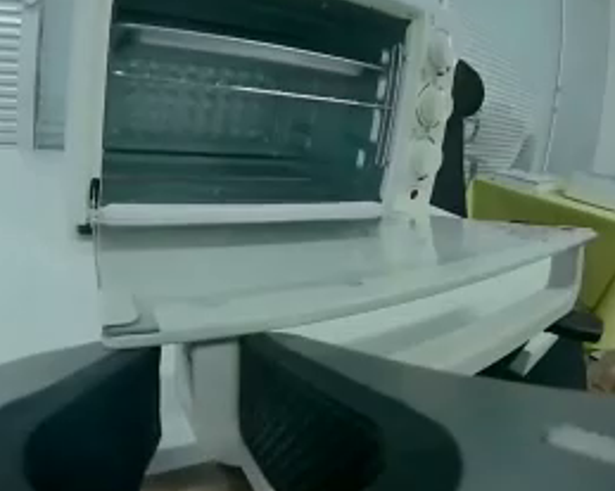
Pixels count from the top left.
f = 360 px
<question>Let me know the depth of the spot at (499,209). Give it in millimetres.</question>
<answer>About 1271 mm.</answer>
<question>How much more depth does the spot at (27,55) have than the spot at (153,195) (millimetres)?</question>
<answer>About 113 mm.</answer>
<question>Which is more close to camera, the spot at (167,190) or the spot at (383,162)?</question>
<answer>The spot at (167,190).</answer>
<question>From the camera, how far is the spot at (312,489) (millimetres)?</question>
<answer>About 82 mm.</answer>
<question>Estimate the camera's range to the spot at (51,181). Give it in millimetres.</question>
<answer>About 379 mm.</answer>
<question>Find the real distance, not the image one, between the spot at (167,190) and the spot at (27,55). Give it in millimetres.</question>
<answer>About 435 mm.</answer>
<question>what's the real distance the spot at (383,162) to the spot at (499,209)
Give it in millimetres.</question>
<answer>About 1021 mm.</answer>
